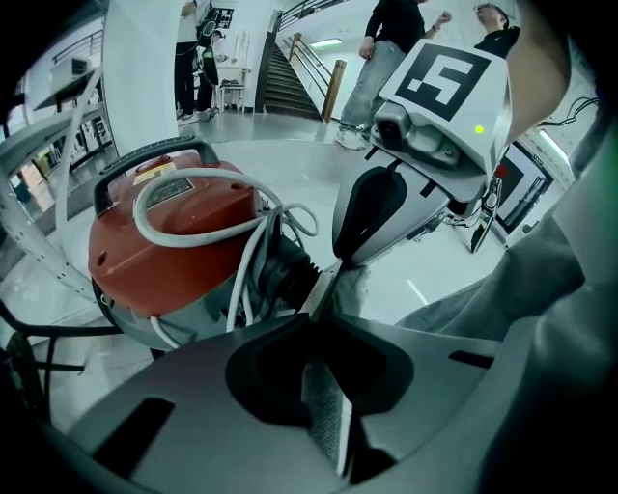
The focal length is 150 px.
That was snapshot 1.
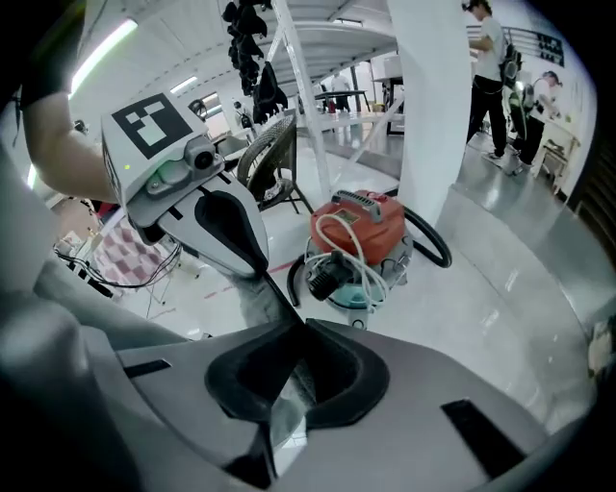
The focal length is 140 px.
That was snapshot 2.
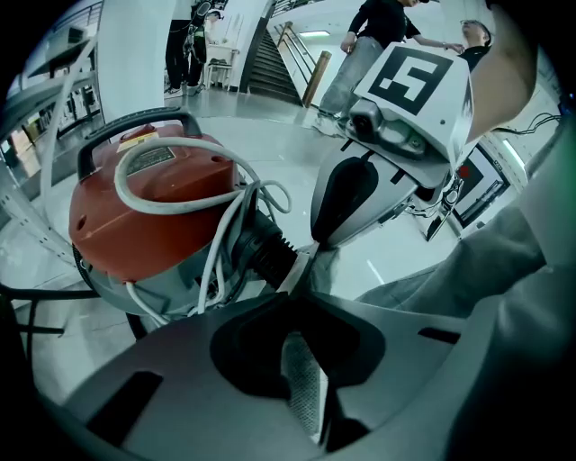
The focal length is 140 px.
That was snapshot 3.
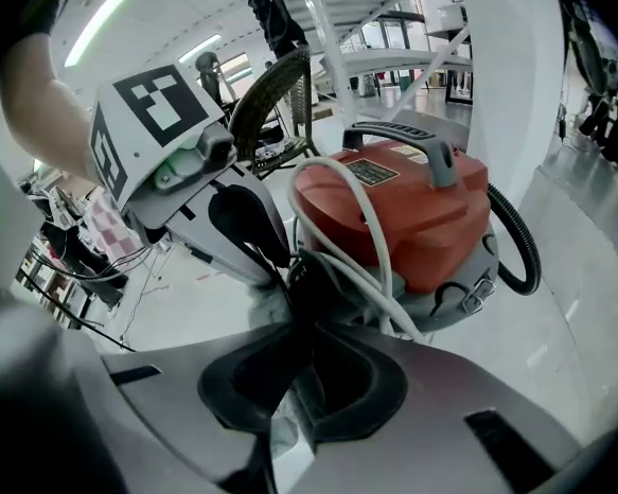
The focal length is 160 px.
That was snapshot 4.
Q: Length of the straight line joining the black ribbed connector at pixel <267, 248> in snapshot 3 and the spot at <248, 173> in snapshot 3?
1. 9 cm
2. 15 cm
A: 1
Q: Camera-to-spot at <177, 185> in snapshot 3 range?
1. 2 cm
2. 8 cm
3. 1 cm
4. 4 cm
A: 2
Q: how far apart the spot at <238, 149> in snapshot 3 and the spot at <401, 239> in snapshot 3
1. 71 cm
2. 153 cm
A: 2
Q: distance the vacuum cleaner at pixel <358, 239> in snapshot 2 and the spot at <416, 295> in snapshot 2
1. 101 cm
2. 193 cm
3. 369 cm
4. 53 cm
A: 4
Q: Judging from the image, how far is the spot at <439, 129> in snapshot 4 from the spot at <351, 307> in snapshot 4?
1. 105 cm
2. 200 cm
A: 1
